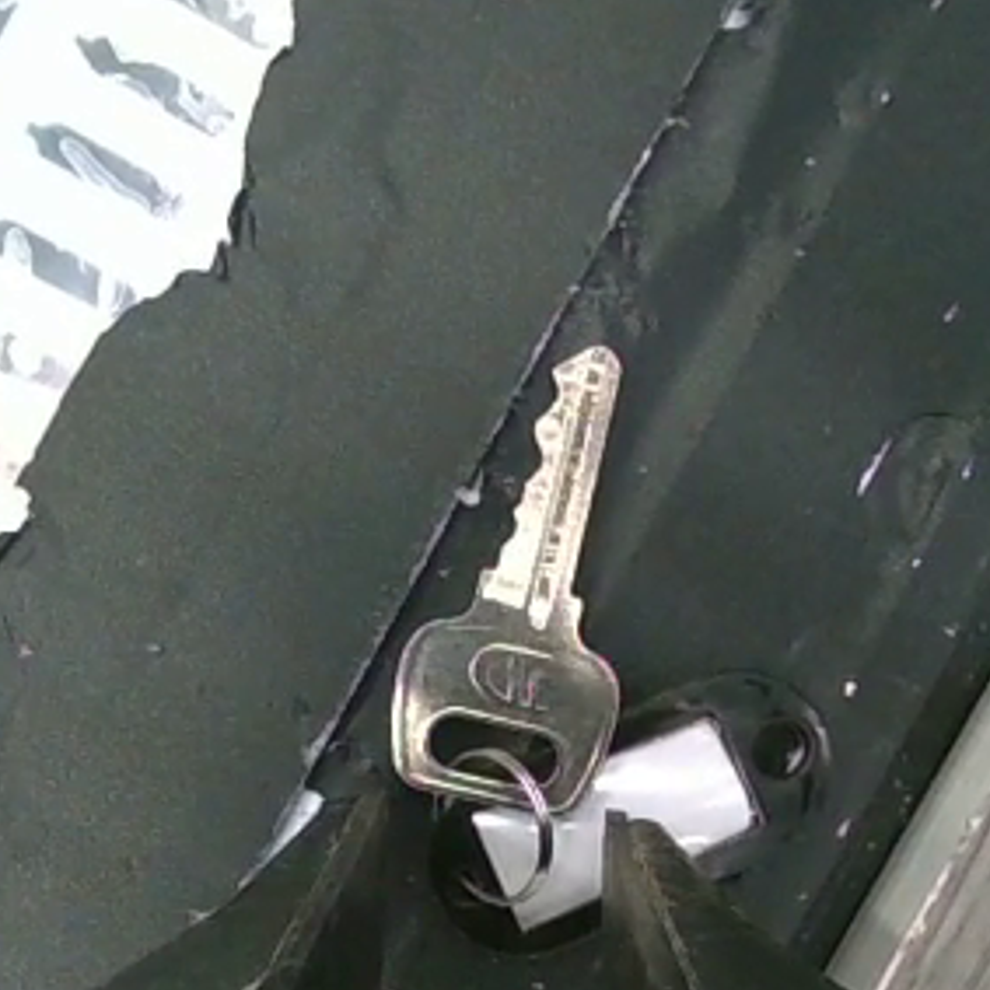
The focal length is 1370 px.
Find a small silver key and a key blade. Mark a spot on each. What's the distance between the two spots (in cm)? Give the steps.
Small silver key: pixel (501, 666), depth ≈ 15.4 cm
Key blade: pixel (533, 575), depth ≈ 15.4 cm
Offset across the image ≈ 1.1 cm
Depth offset = 15.4 - 15.4 = 0.0 cm
Straight-line distance = √(offset across the image² + depth offset²) = √(1.1² + 0.0²) = 1.1 cm
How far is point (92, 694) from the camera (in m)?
0.151
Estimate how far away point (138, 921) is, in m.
0.153
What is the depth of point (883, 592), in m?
0.160
